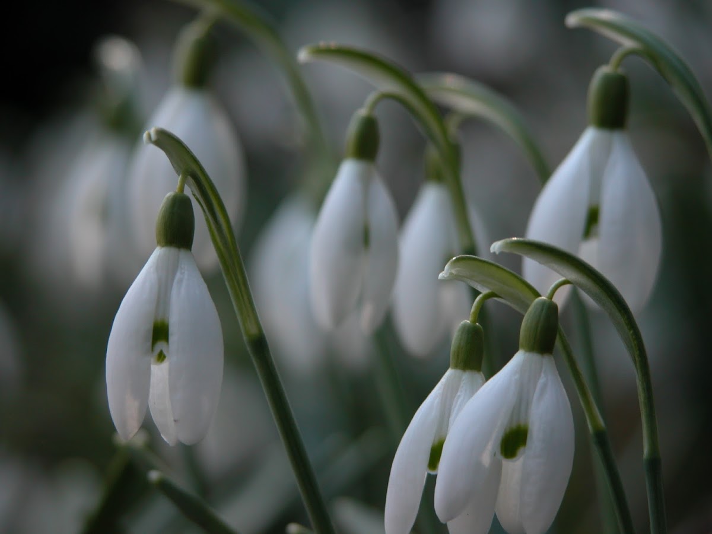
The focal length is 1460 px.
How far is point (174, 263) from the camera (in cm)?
15.4
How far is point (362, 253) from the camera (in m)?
0.183
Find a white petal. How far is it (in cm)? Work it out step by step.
Position in the image: (132, 352)
Edges: (121, 437), (154, 250)
Size in pixels = √((154 − 121)² + (437 − 250)²) = 190 px
Real size ≈ 2.0 cm
Depth = focal length × real size / size in pixels = 1460 × 2.0 / 190 = 15.4 cm
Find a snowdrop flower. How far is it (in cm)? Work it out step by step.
Position in the image: (166, 338)
Edges: (164, 438), (177, 193)
Size in pixels = √((177 − 164)² + (438 − 193)²) = 245 px
Real size ≈ 2.6 cm
Depth = focal length × real size / size in pixels = 1460 × 2.6 / 245 = 15.5 cm
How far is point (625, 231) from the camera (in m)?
0.171
